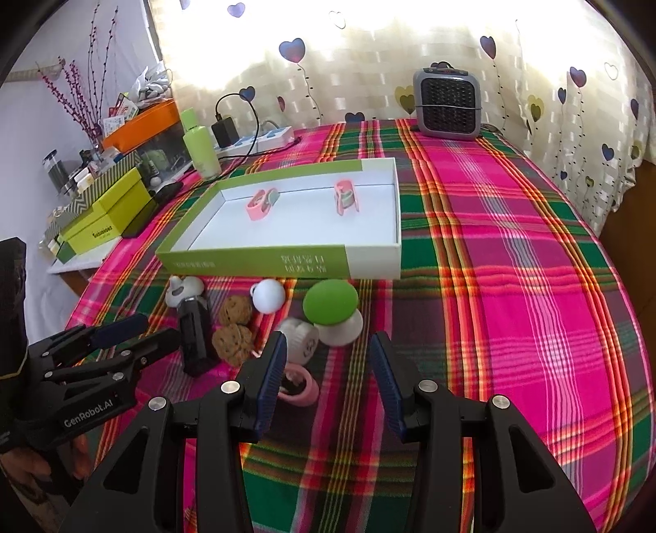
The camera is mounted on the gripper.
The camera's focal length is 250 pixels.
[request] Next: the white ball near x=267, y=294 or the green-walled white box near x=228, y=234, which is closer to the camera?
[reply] The white ball is closest.
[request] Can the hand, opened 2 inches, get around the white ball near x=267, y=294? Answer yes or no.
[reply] yes
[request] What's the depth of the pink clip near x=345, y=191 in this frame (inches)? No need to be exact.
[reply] Around 10 inches.
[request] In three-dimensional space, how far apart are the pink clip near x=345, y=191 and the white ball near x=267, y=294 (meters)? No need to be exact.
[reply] Best guess: 0.14 meters.
